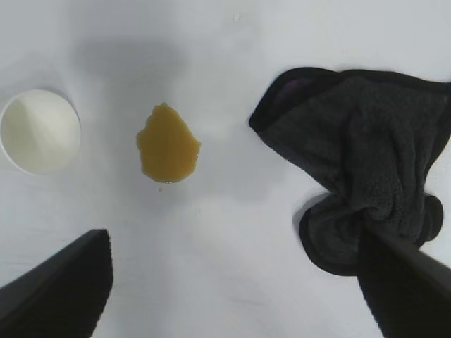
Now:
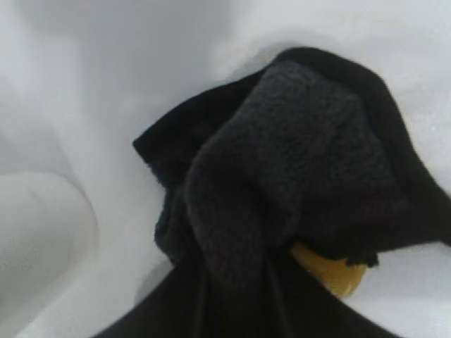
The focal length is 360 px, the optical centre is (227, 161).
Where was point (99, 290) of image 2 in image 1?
[82, 181]
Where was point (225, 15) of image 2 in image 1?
[121, 60]
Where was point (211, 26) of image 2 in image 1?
[116, 64]
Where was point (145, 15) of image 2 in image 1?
[91, 63]
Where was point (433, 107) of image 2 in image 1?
[195, 84]
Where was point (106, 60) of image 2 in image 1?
[77, 82]
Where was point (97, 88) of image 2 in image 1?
[74, 94]
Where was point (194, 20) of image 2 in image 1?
[110, 63]
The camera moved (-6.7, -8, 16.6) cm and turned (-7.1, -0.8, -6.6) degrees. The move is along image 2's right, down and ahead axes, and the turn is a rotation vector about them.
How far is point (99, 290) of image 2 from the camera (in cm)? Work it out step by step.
Match in image 1: (82, 181)
Lens distortion: small
With the camera's turn undone = (82, 181) rotated by (7.1, 0.8, 6.6) degrees = (89, 120)
Shift in y = 120 - 290 = -170 px
Pixels from centre = 120 - 161 = -41 px
Depth = (focal length * move down - pixels from centre * move ahead) / shift = (360 * (-8) - (-41) * 16.6) / (-170) = (-2880 - (-680.6)) / (-170) = -2199.4 / (-170) = 12.9 cm
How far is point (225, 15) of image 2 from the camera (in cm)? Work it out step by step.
Match in image 1: (121, 60)
Lens distortion: small
With the camera's turn undone = (121, 60) rotated by (7.1, 0.8, 6.6) degrees = (137, -2)
Shift in x = 137 - 225 = -88 px
Pixels from centre = 137 - 227 = -90 px
Depth = (focal length * move right - pixels from centre * move ahead) / shift = (360 * (-6.7) - (-90) * 16.6) / (-88) = (-2412 - (-1494)) / (-88) = -918 / (-88) = 10.4 cm
